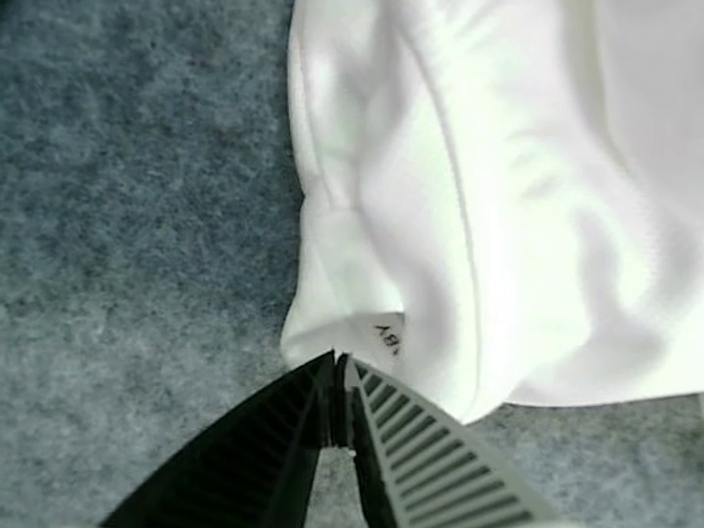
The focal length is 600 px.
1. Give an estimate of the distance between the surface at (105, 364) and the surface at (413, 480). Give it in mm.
~81 mm
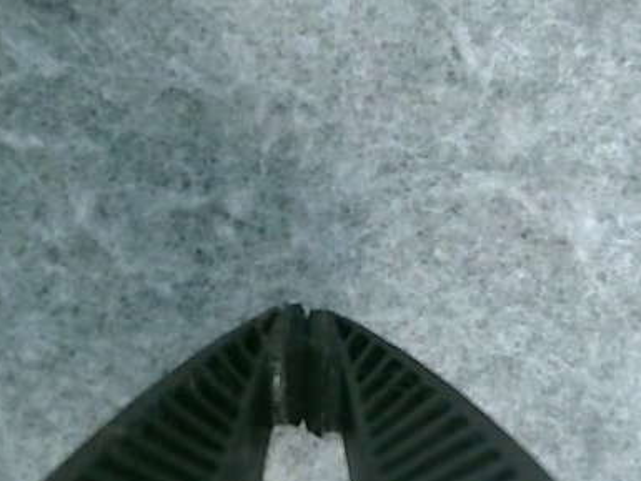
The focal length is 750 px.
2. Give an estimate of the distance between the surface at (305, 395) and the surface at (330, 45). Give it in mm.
~61 mm
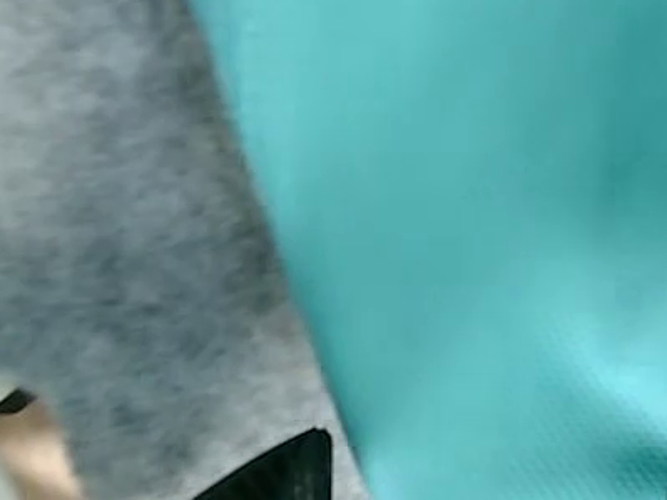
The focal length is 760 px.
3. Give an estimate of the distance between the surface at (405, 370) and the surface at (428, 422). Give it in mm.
~9 mm
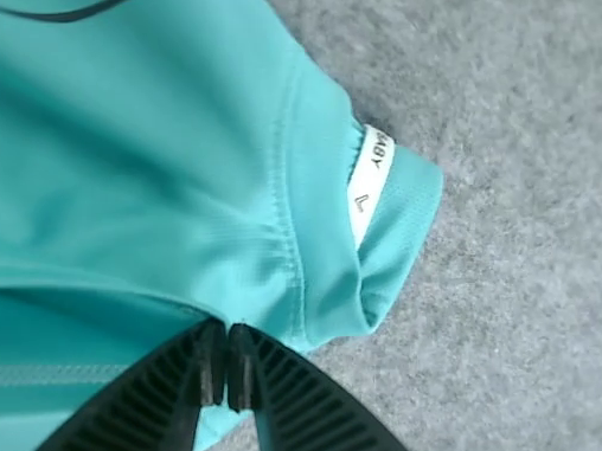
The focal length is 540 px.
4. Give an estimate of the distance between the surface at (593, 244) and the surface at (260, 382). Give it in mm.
~175 mm
